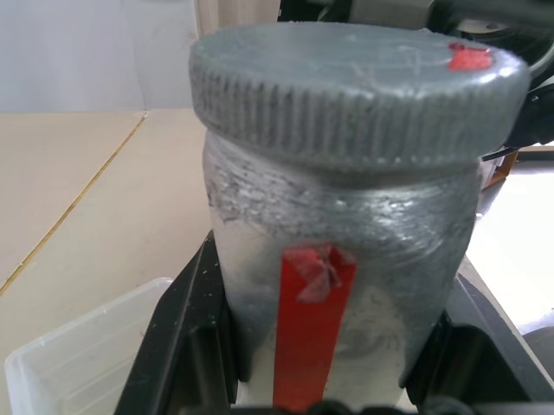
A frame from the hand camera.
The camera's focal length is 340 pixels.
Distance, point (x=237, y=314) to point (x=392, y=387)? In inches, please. 1.4 inches
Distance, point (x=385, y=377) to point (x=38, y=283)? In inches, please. 12.5 inches
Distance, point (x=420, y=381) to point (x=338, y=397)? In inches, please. 0.7 inches
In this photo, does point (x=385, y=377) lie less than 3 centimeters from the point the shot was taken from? No
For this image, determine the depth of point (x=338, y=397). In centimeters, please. 6.5 centimeters
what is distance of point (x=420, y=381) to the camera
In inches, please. 2.6 inches
